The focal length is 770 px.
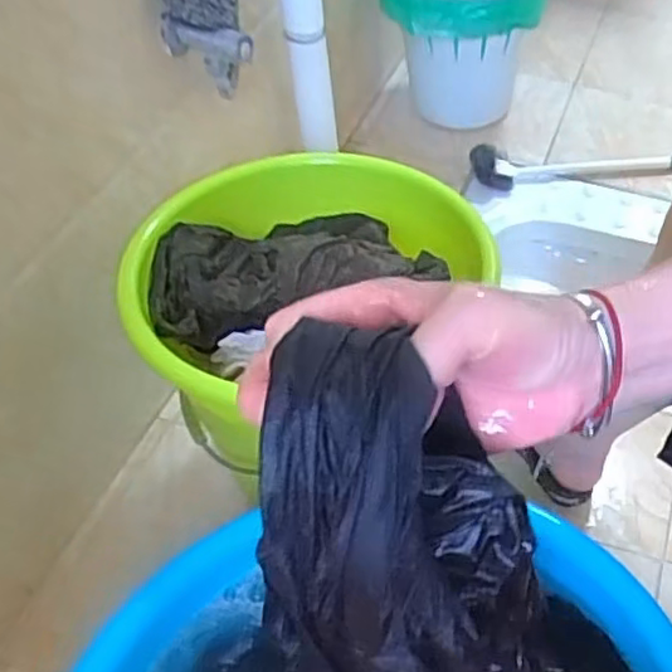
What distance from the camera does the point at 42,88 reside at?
715 millimetres

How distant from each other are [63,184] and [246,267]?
0.170m

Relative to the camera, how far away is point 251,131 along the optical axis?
3.358ft

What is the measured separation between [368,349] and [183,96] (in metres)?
0.711

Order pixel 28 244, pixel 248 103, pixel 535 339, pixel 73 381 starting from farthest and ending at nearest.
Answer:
pixel 248 103 → pixel 73 381 → pixel 28 244 → pixel 535 339

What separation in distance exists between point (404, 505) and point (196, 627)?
0.477 meters

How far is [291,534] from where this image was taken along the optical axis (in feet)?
0.881

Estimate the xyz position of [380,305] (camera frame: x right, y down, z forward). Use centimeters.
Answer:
(2.0, -1.1, 29.4)

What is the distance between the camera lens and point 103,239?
843 mm

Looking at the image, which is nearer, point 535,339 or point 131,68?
point 535,339

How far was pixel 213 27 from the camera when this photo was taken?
2.681 feet

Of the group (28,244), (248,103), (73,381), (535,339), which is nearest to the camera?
(535,339)

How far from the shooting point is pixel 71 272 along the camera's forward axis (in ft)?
2.665

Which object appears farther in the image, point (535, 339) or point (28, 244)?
point (28, 244)

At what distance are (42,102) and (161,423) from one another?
0.398 m

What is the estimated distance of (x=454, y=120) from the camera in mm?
1325

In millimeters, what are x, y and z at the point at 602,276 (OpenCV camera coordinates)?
(428, -94, 1171)

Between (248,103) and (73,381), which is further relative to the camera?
(248,103)

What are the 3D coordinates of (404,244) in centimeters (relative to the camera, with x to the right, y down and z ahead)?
(8.1, -9.4, 82.9)

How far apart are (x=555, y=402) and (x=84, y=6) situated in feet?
1.989

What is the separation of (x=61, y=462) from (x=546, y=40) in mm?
1090

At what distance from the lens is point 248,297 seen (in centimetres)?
72.8

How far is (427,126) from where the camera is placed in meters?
1.329
